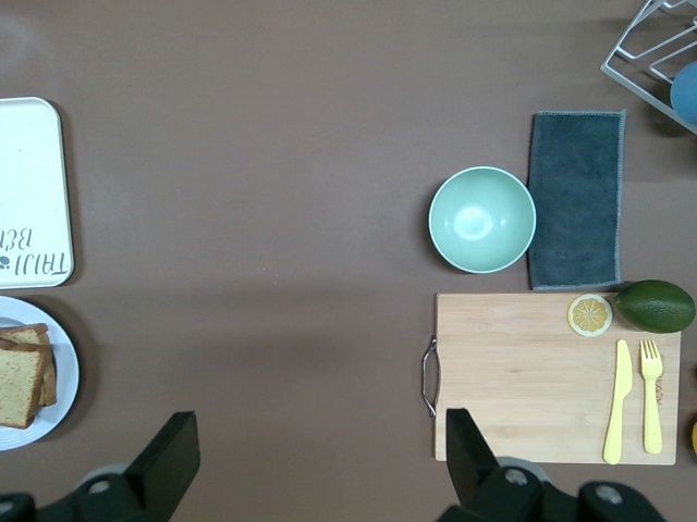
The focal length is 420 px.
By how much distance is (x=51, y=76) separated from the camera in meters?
0.587

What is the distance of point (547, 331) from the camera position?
0.573 metres

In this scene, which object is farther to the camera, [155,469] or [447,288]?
[447,288]

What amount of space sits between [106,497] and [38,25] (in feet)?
2.382

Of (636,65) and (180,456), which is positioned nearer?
(180,456)

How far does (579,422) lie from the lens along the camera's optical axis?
1.893 feet

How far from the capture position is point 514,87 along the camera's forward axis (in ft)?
1.854

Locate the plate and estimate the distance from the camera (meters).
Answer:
(63,380), 0.594 meters

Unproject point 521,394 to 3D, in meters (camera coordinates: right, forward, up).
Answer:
(0.234, 0.578, -0.182)

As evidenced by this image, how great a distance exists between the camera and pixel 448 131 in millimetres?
571

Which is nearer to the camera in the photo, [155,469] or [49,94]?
[155,469]

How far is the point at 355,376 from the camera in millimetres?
594

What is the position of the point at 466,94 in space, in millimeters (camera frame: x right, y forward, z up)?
(156, 568, 229)

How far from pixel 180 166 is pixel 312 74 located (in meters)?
0.223

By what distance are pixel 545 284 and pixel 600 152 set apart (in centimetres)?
19.2

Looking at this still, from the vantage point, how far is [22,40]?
58.6 cm

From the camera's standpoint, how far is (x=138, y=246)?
1.956ft

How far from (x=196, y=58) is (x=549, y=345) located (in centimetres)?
62.6
